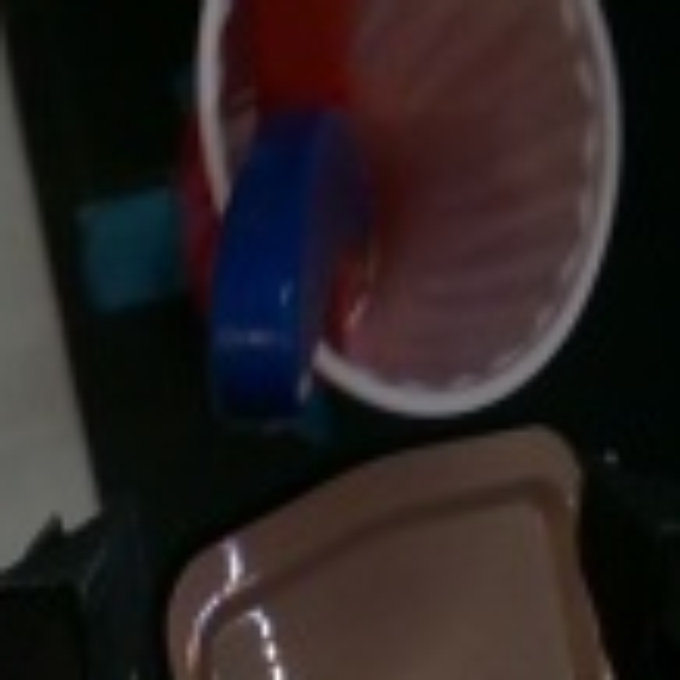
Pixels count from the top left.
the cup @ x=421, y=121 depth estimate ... 299 millimetres
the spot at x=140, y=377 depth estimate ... 301 millimetres
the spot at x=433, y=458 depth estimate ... 332 millimetres
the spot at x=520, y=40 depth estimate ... 258 millimetres
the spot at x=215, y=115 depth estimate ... 204 millimetres
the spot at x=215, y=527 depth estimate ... 306 millimetres
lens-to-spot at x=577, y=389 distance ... 365 millimetres
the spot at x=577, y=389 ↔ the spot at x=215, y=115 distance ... 203 millimetres
